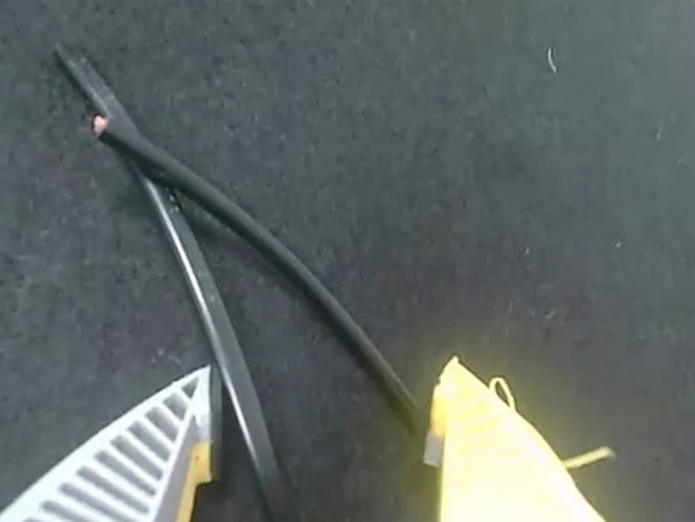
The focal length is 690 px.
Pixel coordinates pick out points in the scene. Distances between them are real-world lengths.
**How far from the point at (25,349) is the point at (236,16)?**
~8.9 cm.

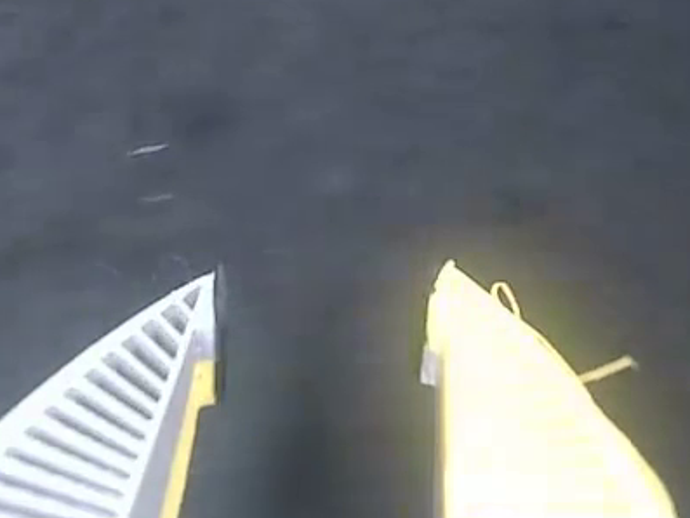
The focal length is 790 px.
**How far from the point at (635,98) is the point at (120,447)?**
~14.3 cm.

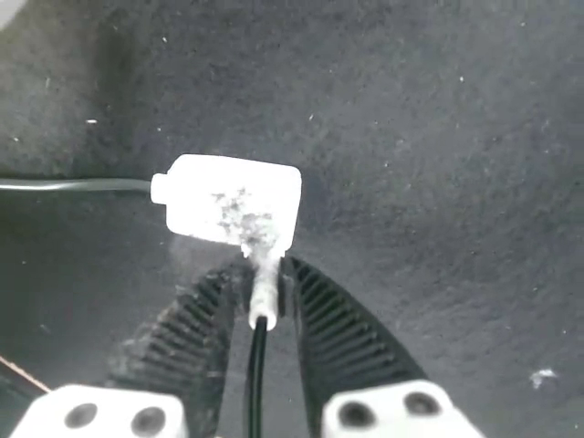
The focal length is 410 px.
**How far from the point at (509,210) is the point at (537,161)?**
~2.1 cm.

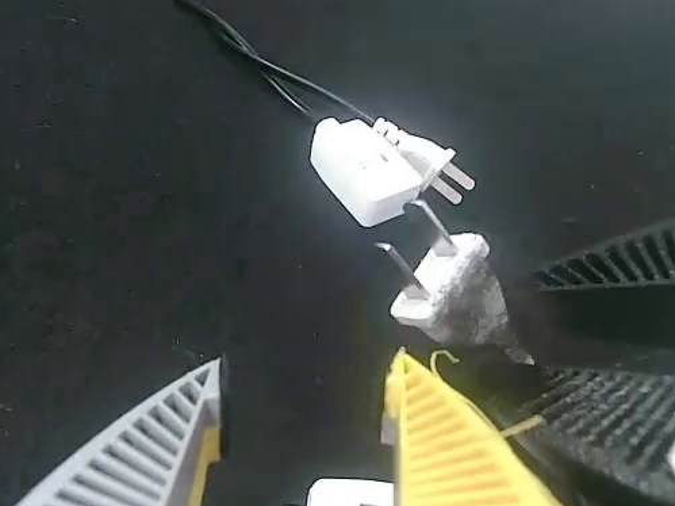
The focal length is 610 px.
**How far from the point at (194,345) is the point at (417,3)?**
~27.3 cm.

